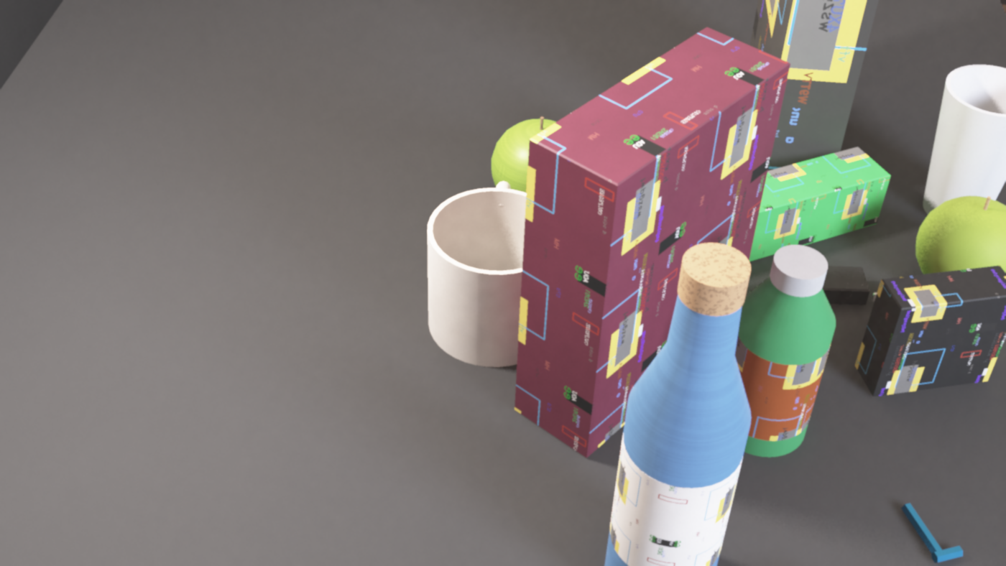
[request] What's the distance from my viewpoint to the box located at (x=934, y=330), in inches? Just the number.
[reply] 30.8
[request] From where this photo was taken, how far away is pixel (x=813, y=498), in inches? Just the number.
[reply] 29.5
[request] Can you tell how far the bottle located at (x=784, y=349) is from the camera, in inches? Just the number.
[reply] 28.1
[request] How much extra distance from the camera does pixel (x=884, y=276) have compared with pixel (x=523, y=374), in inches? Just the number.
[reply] 5.4
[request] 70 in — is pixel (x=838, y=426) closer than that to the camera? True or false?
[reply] true
